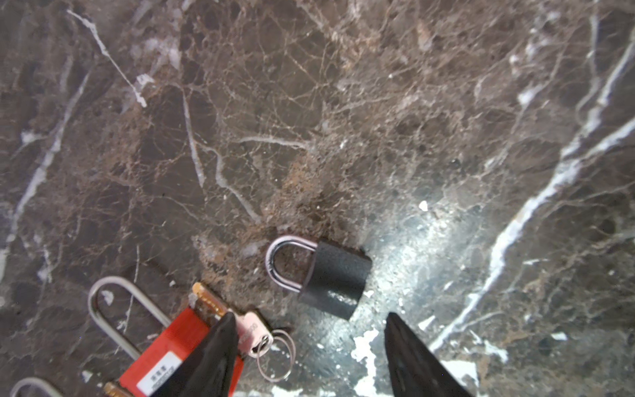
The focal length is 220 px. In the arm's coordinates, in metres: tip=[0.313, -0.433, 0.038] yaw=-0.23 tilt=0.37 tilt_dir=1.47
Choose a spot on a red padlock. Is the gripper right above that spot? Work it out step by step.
Red padlock: pixel (155, 364)
Spot straight below the gripper: (308, 303)
Error right in the image ≈ -0.075 m
Error up in the image ≈ -0.027 m
Image right, in the arm's axes = (cos(yaw), sin(yaw)) = (cos(-0.23), sin(-0.23)) = (0.974, -0.228)
Image up, in the arm's axes = (-sin(yaw), cos(yaw)) = (0.228, 0.974)
Move = error right × image right + error up × image up = -0.075 × (0.974, -0.228) + (-0.027) × (0.228, 0.974) = (-0.079, -0.009) m
New position = tip + move = (0.313, -0.433) + (-0.079, -0.009) = (0.234, -0.442) m
Length of the move = √((-0.079)² + (-0.009)²) = 0.080 m
Lined up (within 0.02 m)? 0.080 ≥ 0.02, so no
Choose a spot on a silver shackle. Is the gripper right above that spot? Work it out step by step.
Silver shackle: pixel (117, 280)
Spot straight below the gripper: (308, 303)
Error right in the image ≈ -0.097 m
Error up in the image ≈ 0.010 m
Image right, in the arm's axes = (cos(yaw), sin(yaw)) = (cos(-0.23), sin(-0.23)) = (0.974, -0.228)
Image up, in the arm's axes = (-sin(yaw), cos(yaw)) = (0.228, 0.974)
Move = error right × image right + error up × image up = -0.097 × (0.974, -0.228) + 0.010 × (0.228, 0.974) = (-0.092, 0.032) m
New position = tip + move = (0.313, -0.433) + (-0.092, 0.032) = (0.221, -0.401) m
Length of the move = √((-0.092)² + 0.032²) = 0.097 m
Lined up (within 0.02 m)? 0.097 ≥ 0.02, so no
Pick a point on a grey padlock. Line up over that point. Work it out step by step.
Grey padlock: pixel (331, 290)
Spot straight below the gripper: (308, 303)
Error right in the image ≈ 0.012 m
Error up in the image ≈ 0.008 m
Image right, in the arm's axes = (cos(yaw), sin(yaw)) = (cos(-0.23), sin(-0.23)) = (0.974, -0.228)
Image up, in the arm's axes = (-sin(yaw), cos(yaw)) = (0.228, 0.974)
Move = error right × image right + error up × image up = 0.012 × (0.974, -0.228) + 0.008 × (0.228, 0.974) = (0.014, 0.005) m
New position = tip + move = (0.313, -0.433) + (0.014, 0.005) = (0.327, -0.428) m
Length of the move = √(0.014² + 0.005²) = 0.015 m
Lined up before moving (within 0.02 m)? 0.015 < 0.02, so yes
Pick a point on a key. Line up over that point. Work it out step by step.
Key: pixel (254, 334)
Spot straight below the gripper: (308, 303)
Error right in the image ≈ -0.030 m
Error up in the image ≈ -0.022 m
Image right, in the arm's axes = (cos(yaw), sin(yaw)) = (cos(-0.23), sin(-0.23)) = (0.974, -0.228)
Image up, in the arm's axes = (-sin(yaw), cos(yaw)) = (0.228, 0.974)
Move = error right × image right + error up × image up = -0.030 × (0.974, -0.228) + (-0.022) × (0.228, 0.974) = (-0.034, -0.015) m
New position = tip + move = (0.313, -0.433) + (-0.034, -0.015) = (0.279, -0.448) m
Length of the move = √((-0.034)² + (-0.015)²) = 0.037 m
Lined up before moving (within 0.02 m)? 0.037 ≥ 0.02, so no
